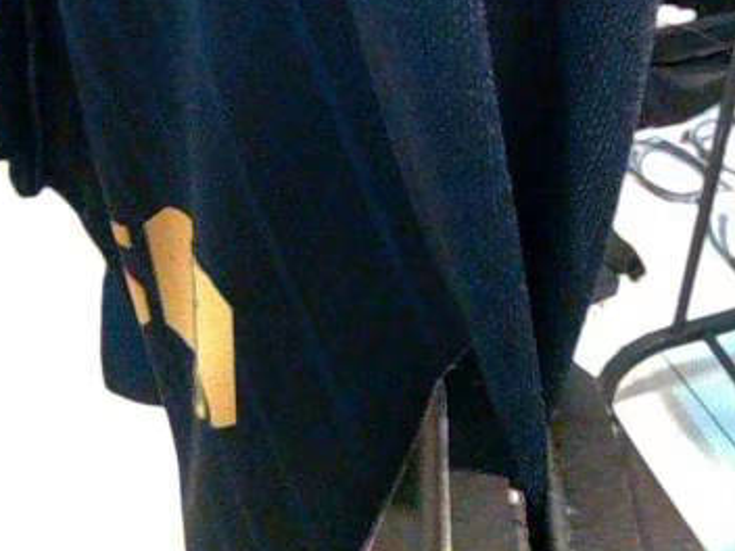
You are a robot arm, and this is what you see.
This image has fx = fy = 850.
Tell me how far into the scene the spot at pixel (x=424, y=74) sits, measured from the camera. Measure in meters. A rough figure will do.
0.07 meters.
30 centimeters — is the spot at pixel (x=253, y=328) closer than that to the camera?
Yep.
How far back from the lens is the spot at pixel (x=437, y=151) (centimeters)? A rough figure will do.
7 centimeters.
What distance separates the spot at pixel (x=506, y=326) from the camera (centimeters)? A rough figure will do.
7 centimeters.
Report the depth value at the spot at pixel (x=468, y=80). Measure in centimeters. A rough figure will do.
7 centimeters.
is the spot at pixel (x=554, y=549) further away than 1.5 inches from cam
Yep.
